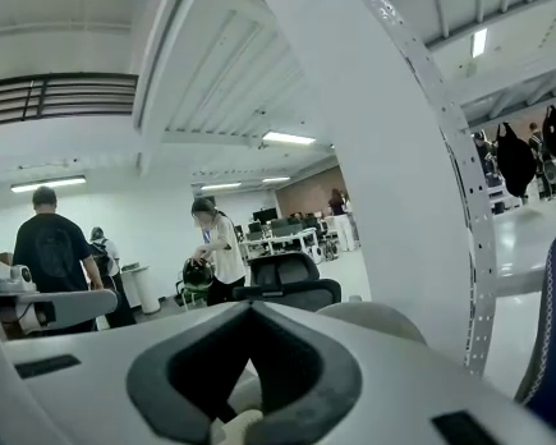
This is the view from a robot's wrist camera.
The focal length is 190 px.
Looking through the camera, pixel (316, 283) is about 0.8 m away.
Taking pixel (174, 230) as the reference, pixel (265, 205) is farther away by 2.6 m.
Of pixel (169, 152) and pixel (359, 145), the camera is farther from pixel (169, 152).
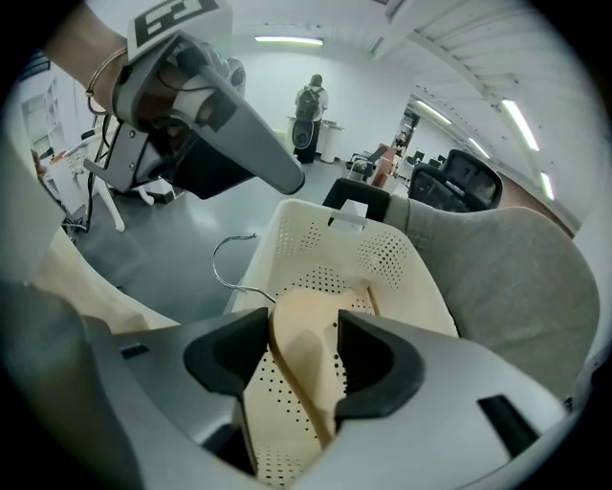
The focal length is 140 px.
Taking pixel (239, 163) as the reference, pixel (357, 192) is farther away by 0.2 m.
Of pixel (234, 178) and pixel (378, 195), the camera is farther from pixel (378, 195).
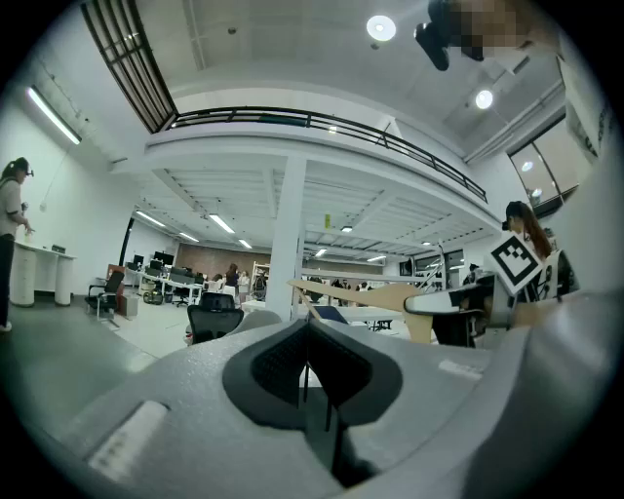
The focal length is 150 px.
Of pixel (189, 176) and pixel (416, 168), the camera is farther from pixel (189, 176).
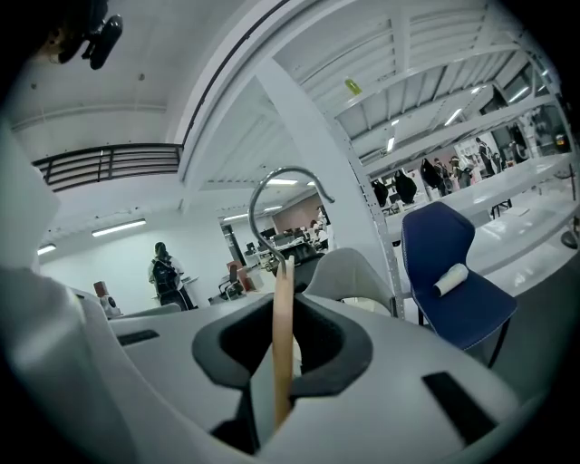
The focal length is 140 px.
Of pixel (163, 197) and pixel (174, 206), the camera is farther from pixel (174, 206).
